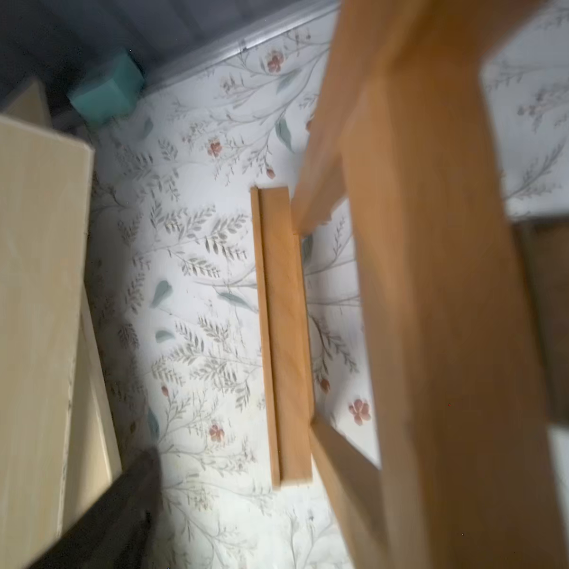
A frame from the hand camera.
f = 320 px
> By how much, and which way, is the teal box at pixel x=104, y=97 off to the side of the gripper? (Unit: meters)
Left by 0.186 m
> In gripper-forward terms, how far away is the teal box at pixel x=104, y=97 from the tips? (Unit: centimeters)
~30.9 cm
